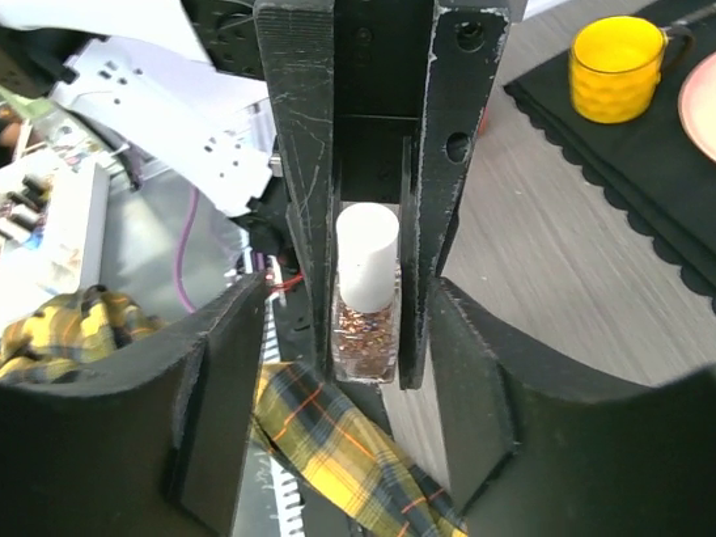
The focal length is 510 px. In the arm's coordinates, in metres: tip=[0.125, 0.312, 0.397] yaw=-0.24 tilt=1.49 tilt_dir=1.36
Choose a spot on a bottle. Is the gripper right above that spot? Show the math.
Bottle: pixel (368, 282)
Where the gripper would land: (344, 283)
Error right in the image ≈ 0.011 m
Error up in the image ≈ -0.007 m
Image right, in the arm's axes = (cos(yaw), sin(yaw)) = (cos(-0.24), sin(-0.24)) = (0.971, -0.238)
Image up, in the arm's axes = (-sin(yaw), cos(yaw)) = (0.238, 0.971)
Move = error right × image right + error up × image up = 0.011 × (0.971, -0.238) + (-0.007) × (0.238, 0.971) = (0.009, -0.009) m
Target = tip + move = (0.125, 0.312) + (0.009, -0.009) = (0.134, 0.303) m
Distance to move = √(0.009² + (-0.009)²) = 0.013 m
Lined up (within 0.02 m)? 0.013 < 0.02, so yes
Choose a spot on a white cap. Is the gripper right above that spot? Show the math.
White cap: pixel (368, 225)
Where the gripper would land: (344, 283)
Error right in the image ≈ 0.015 m
Error up in the image ≈ 0.003 m
Image right, in the arm's axes = (cos(yaw), sin(yaw)) = (cos(-0.24), sin(-0.24)) = (0.971, -0.238)
Image up, in the arm's axes = (-sin(yaw), cos(yaw)) = (0.238, 0.971)
Move = error right × image right + error up × image up = 0.015 × (0.971, -0.238) + 0.003 × (0.238, 0.971) = (0.015, -0.001) m
Target = tip + move = (0.125, 0.312) + (0.015, -0.001) = (0.140, 0.311) m
Distance to move = √(0.015² + (-0.001)²) = 0.015 m
Lined up (within 0.02 m)? 0.015 < 0.02, so yes
